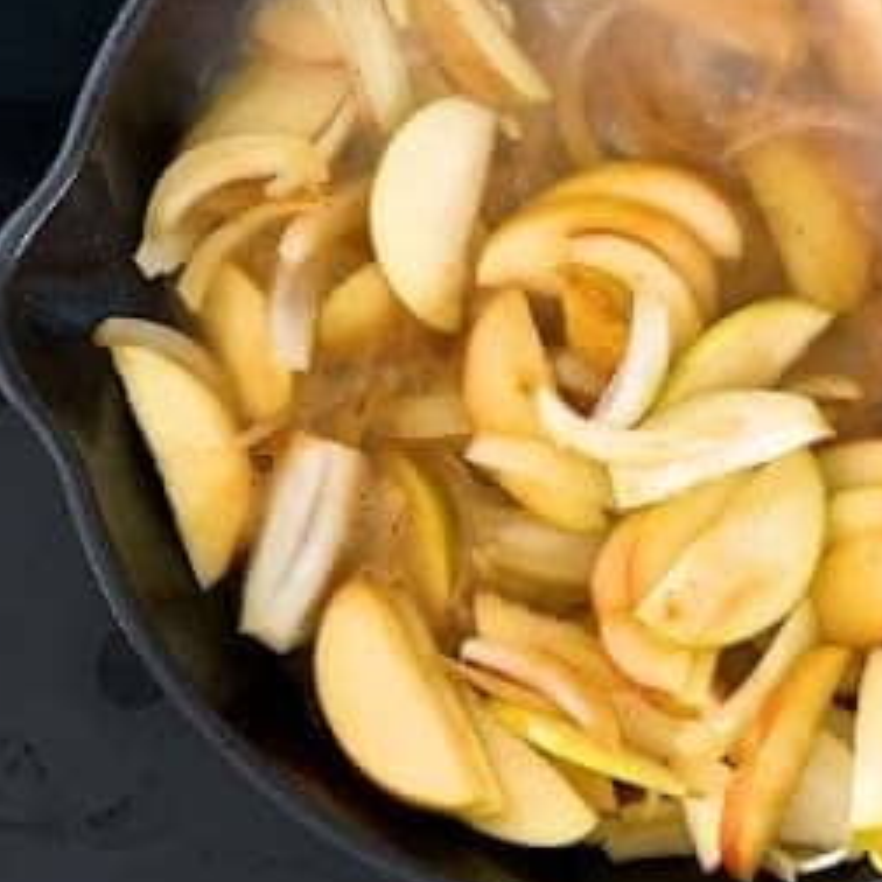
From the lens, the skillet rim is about 33.1 in away.
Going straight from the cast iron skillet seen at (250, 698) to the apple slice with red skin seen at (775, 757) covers 4.6 in.
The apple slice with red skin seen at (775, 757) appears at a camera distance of 34.4 in.
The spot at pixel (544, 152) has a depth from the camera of 35.3 in.
